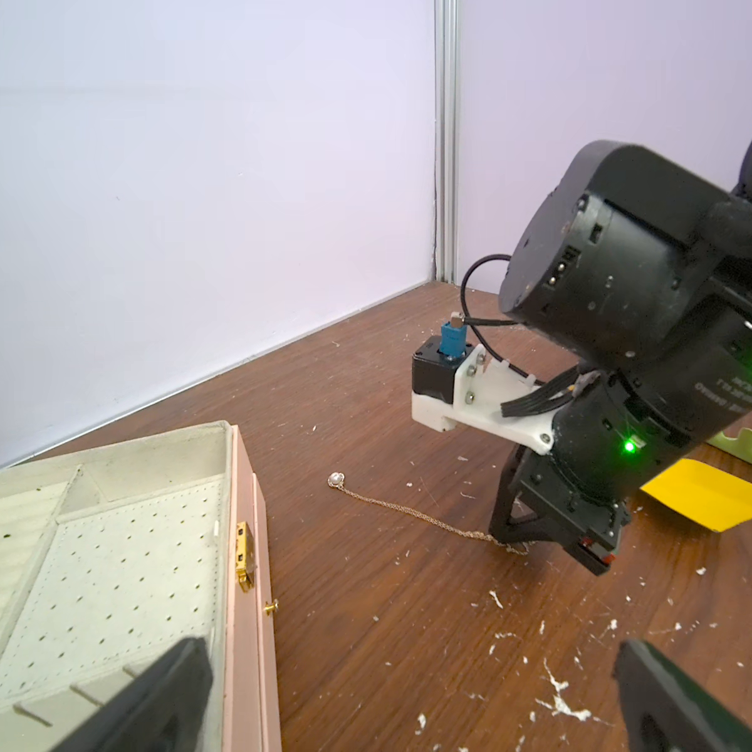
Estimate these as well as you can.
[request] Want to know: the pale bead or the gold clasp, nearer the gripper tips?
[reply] gold clasp
